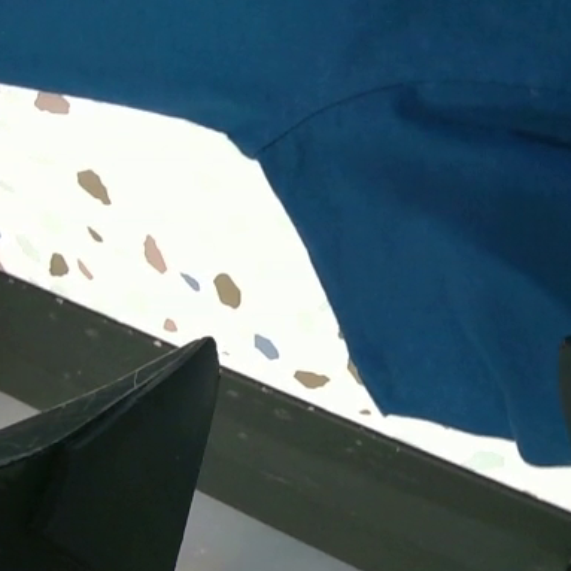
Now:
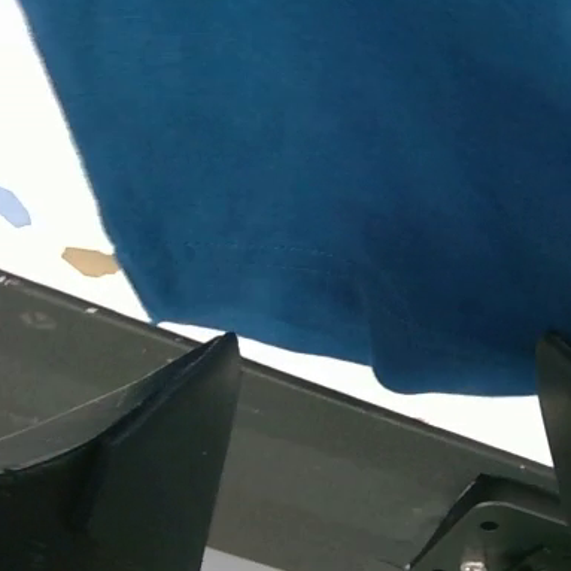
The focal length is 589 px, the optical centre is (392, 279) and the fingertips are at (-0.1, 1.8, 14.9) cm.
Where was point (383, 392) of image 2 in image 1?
[516, 467]
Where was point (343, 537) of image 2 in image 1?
out of view
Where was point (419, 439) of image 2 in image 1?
[529, 507]
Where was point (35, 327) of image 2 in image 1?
[280, 417]
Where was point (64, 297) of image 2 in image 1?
[297, 400]
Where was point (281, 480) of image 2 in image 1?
[435, 534]
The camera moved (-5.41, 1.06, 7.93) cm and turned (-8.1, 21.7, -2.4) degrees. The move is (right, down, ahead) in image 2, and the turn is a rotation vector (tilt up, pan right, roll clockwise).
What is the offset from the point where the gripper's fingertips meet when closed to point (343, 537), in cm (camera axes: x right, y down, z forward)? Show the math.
Match in image 1: out of view, so can't triangulate
Depth by eye ≈ 23.0 cm
Right of the camera = (x - centre x) × depth / focal length = (343 - 392) × 23.0 / 589 = -1.9 cm
Down from the camera = (y - centre y) × depth / focal length = (537 - 279) × 23.0 / 589 = 10.1 cm
Offset = (right, down, depth) - fingertips = (-1.9, 10.1, 23.0) - (-0.1, 1.8, 14.9) = (-1.8, 8.3, 8.1) cm
Between the fingers? no
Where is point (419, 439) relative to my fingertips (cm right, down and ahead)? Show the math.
Match in image 1: (529, 507)
Lens distortion: small
With the camera's turn undone = (529, 507) rotated by (8.1, -21.7, 2.4) degrees = (294, 413)
Shift in x = 294 - 419 = -125 px
Pixels from centre = 294 - 392 = -98 px
Depth = (focal length × move right - pixels from centre × move ahead) / shift = (589 × (-5.41) - (-98) × 7.93) / (-125) = (-3186.49 - (-777.14)) / (-125) = -2409.35 / (-125) = 19.3 cm
Right of the camera = (x - centre x) × depth / focal length = (419 - 392) × 19.3 / 589 = 0.9 cm
Down from the camera = (y - centre y) × depth / focal length = (439 - 279) × 19.3 / 589 = 5.2 cm
Offset = (right, down, depth) - fingertips = (0.9, 5.2, 19.3) - (-0.1, 1.8, 14.9) = (1.0, 3.4, 4.4) cm
Between the fingers? no
